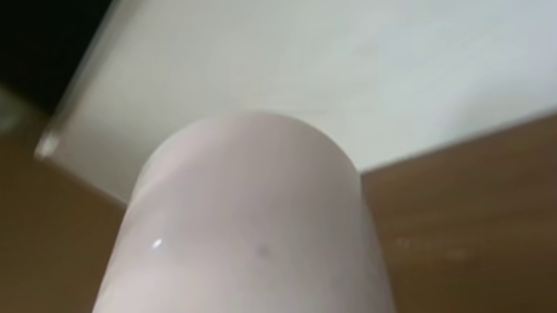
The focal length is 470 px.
What depth would a depth sensor at the camera report for pixel (100,280)?
(A) 39.7 inches (B) 69.3 inches
(A) 39.7 inches
Could you estimate how far pixel (280,275) is from the camera?
(A) 1.7 inches (B) 2.7 inches
(B) 2.7 inches
Could you figure out which of pixel (440,65) and pixel (59,242) is farther away?
(A) pixel (59,242) (B) pixel (440,65)
(A) pixel (59,242)
